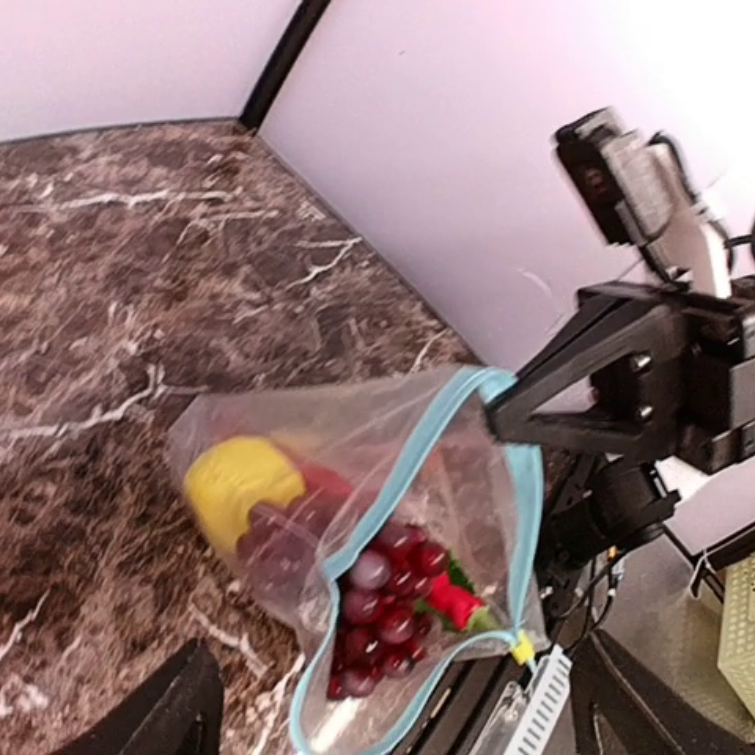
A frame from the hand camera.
distance, fingertips to the yellow lemon: 22.7 centimetres.
distance, fingertips to the light blue zipper strip at (x=488, y=381): 12.9 centimetres.
